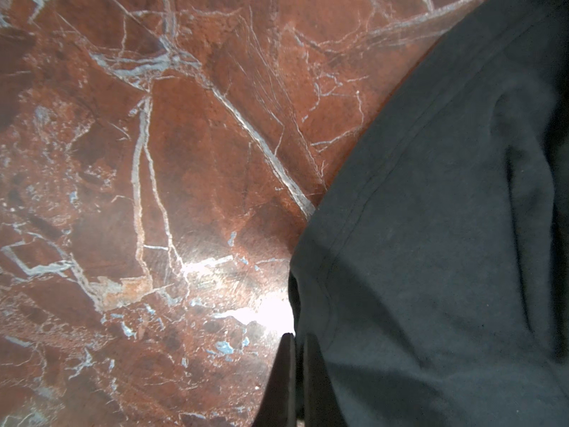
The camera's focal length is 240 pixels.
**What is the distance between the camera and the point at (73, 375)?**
154 mm

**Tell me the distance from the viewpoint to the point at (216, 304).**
143 mm

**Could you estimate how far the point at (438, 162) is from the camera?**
118 mm

